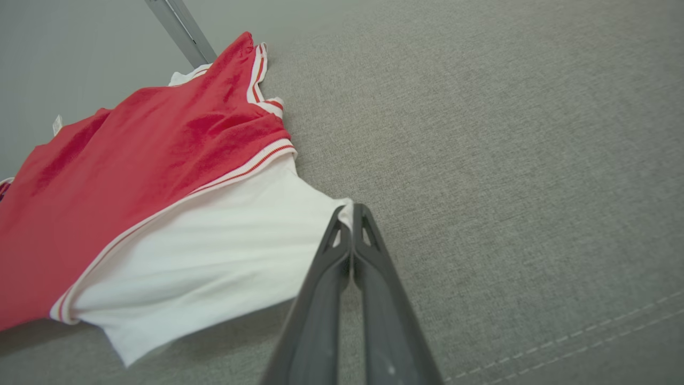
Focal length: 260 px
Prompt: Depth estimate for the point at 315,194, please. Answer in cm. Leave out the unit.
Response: 14

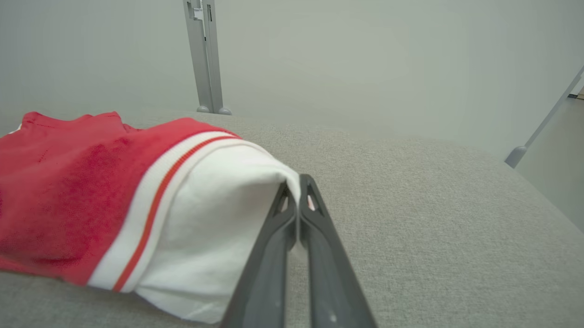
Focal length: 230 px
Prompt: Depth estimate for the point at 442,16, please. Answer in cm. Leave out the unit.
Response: 52

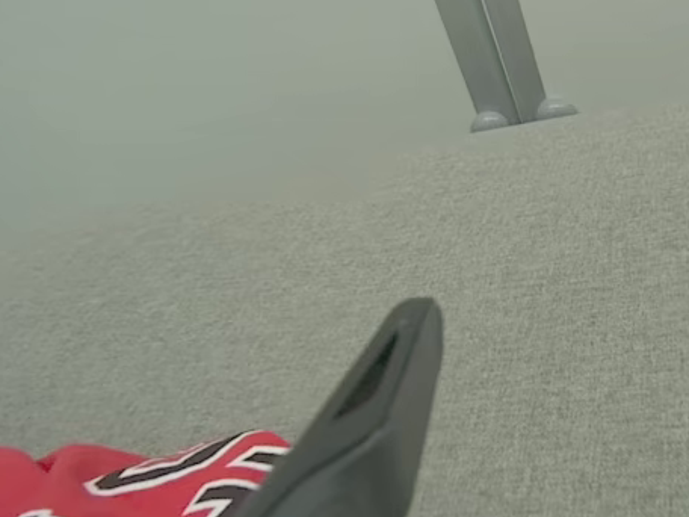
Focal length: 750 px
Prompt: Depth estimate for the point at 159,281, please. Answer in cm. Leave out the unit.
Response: 37

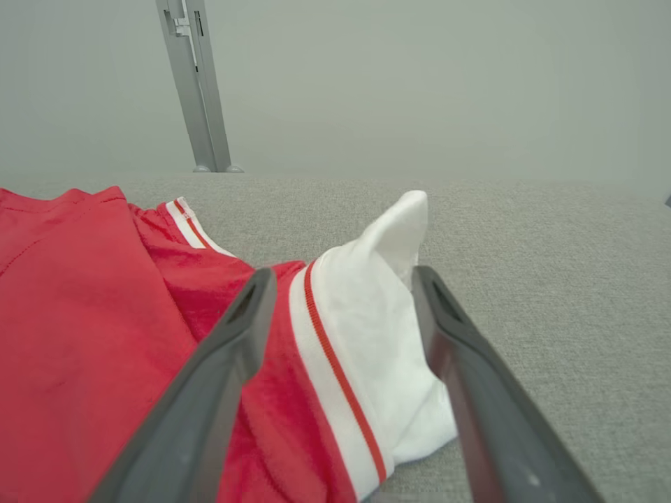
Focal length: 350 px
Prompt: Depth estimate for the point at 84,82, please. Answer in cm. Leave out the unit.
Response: 60

